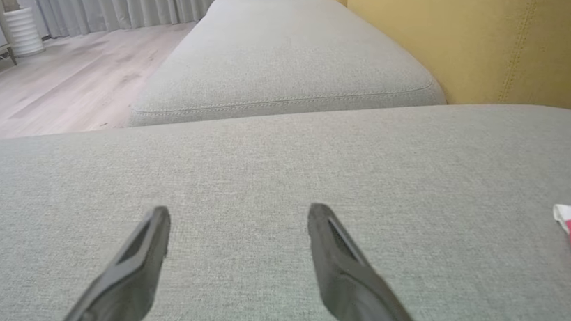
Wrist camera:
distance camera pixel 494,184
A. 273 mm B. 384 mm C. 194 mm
A.

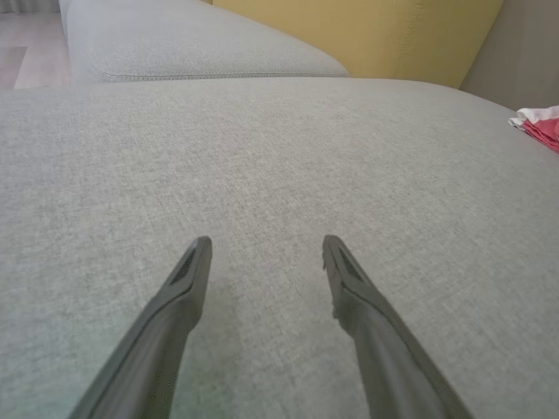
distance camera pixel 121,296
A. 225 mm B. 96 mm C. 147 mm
B.

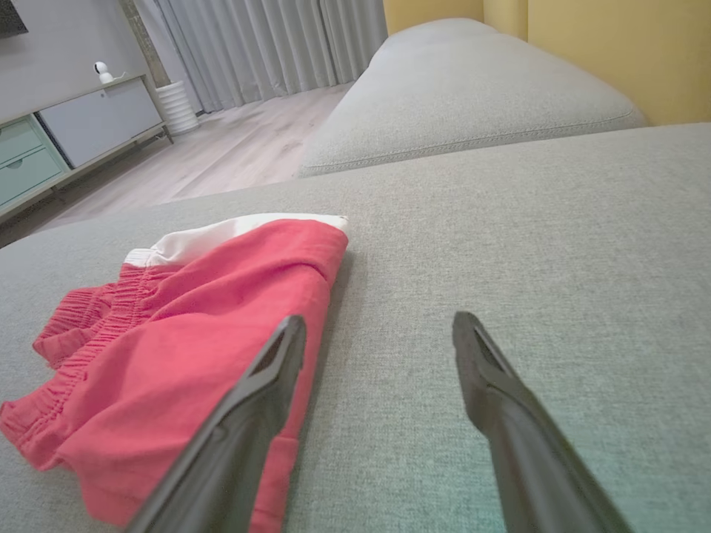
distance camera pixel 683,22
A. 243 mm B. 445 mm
B.

